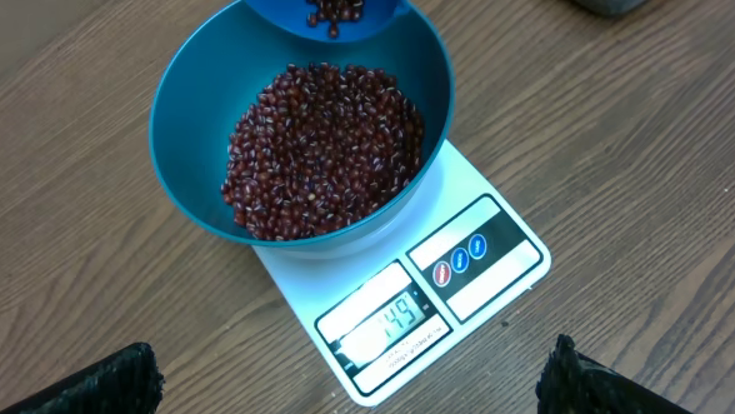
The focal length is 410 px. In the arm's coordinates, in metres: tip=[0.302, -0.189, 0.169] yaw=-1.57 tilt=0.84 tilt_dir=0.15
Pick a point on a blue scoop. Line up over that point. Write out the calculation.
Blue scoop: at (288, 20)
Going straight down, the gripper lands at: (399, 377)
Error right in the picture ≈ -0.059 m
Error up in the picture ≈ 0.210 m
Picture right, in the arm's axes = (cos(yaw), sin(yaw)) = (cos(-1.57), sin(-1.57)) = (0.001, -1.000)
Picture up, in the arm's axes = (-sin(yaw), cos(yaw)) = (1.000, 0.001)
Move = error right · picture right + error up · picture up = -0.059 · (0.001, -1.000) + 0.210 · (1.000, 0.001) = (0.210, 0.059) m
Goal = tip + move = (0.302, -0.189) + (0.210, 0.059) = (0.512, -0.130) m
Distance to move = √(0.210² + 0.059²) = 0.218 m
Lined up before moving (within 0.02 m)? 0.218 ≥ 0.02, so no
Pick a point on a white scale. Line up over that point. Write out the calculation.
White scale: at (390, 298)
Going straight down, the gripper lands at: (399, 377)
Error right in the picture ≈ -0.004 m
Error up in the picture ≈ 0.046 m
Picture right, in the arm's axes = (cos(yaw), sin(yaw)) = (cos(-1.57), sin(-1.57)) = (0.001, -1.000)
Picture up, in the arm's axes = (-sin(yaw), cos(yaw)) = (1.000, 0.001)
Move = error right · picture right + error up · picture up = -0.004 · (0.001, -1.000) + 0.046 · (1.000, 0.001) = (0.046, 0.004) m
Goal = tip + move = (0.302, -0.189) + (0.046, 0.004) = (0.348, -0.185) m
Distance to move = √(0.046² + 0.004²) = 0.046 m
Lined up before moving (within 0.02 m)? 0.046 ≥ 0.02, so no
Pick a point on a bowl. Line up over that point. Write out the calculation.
Bowl: at (238, 51)
Going straight down, the gripper lands at: (399, 377)
Error right in the picture ≈ -0.094 m
Error up in the picture ≈ 0.196 m
Picture right, in the arm's axes = (cos(yaw), sin(yaw)) = (cos(-1.57), sin(-1.57)) = (0.001, -1.000)
Picture up, in the arm's axes = (-sin(yaw), cos(yaw)) = (1.000, 0.001)
Move = error right · picture right + error up · picture up = -0.094 · (0.001, -1.000) + 0.196 · (1.000, 0.001) = (0.196, 0.094) m
Goal = tip + move = (0.302, -0.189) + (0.196, 0.094) = (0.498, -0.095) m
Distance to move = √(0.196² + 0.094²) = 0.217 m
Lined up before moving (within 0.02 m)? 0.217 ≥ 0.02, so no
